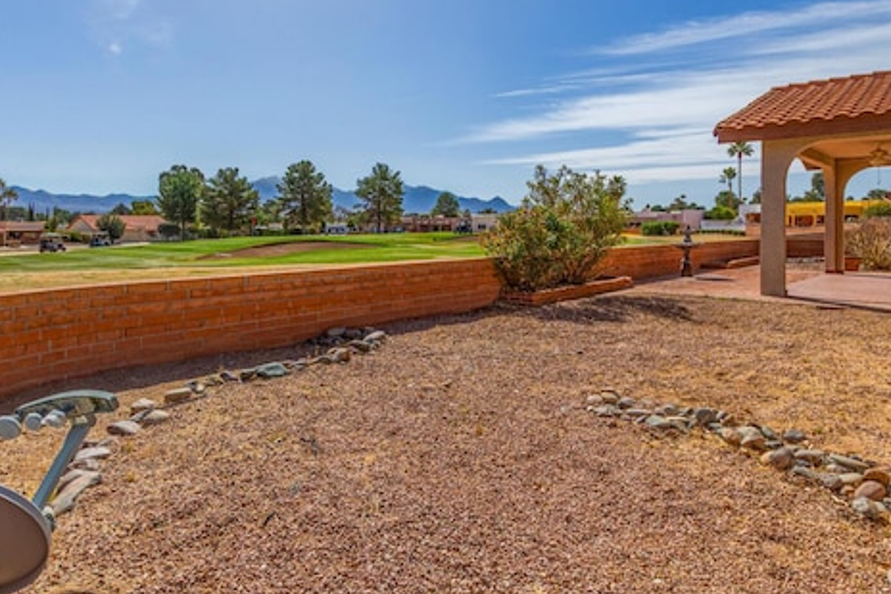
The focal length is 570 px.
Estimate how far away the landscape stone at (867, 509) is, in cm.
280.6
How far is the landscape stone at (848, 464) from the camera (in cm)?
328.3
